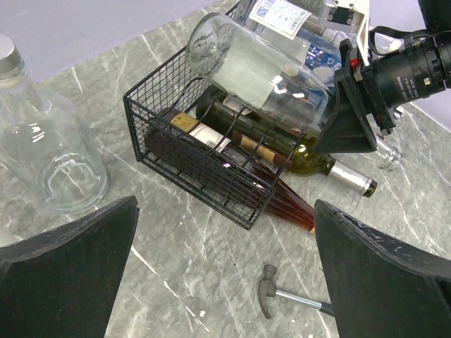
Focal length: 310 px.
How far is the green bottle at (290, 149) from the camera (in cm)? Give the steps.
True span ≈ 29.2 cm
Edges: (197, 102), (374, 191)
Apparent span = √((374 − 197)² + (191 − 102)²) = 198 px
Distance from the camera = focal length × true span / apparent span = 310 × 29.2 / 198 = 45.7 cm
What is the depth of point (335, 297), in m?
0.117
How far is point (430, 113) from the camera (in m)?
0.664
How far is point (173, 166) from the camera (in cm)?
46.0
